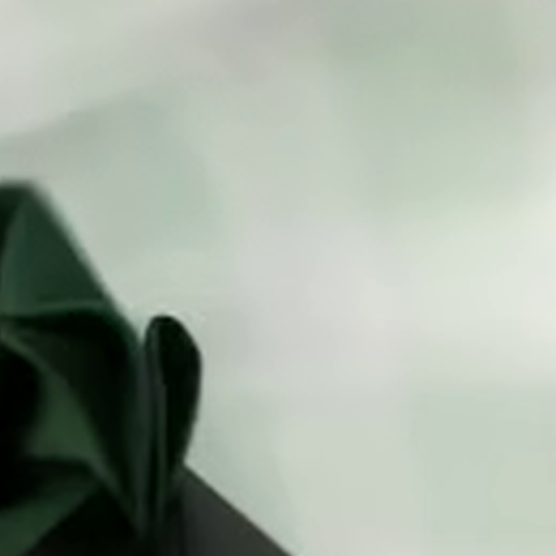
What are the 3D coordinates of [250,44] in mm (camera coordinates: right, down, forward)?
(-7, -58, 248)

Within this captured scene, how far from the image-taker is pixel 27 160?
0.289 m

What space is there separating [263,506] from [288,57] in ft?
0.433

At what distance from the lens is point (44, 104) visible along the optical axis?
0.280 metres

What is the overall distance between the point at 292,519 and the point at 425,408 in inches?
2.25

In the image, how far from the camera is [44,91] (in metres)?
0.278

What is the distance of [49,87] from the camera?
10.91 inches

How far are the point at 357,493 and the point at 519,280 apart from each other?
3.10 inches

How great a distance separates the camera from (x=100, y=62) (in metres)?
0.267

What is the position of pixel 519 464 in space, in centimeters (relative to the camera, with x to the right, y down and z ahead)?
(6.0, 4.7, 25.7)

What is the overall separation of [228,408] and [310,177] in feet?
0.248

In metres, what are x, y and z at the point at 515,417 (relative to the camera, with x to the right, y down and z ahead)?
(0.058, 0.035, 0.254)

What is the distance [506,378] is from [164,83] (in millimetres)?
116

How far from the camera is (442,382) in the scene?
25.9 cm

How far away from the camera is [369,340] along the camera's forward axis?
0.263 meters

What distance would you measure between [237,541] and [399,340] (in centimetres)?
11.7

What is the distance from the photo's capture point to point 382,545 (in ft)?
0.920

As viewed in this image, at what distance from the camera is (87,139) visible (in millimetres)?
278
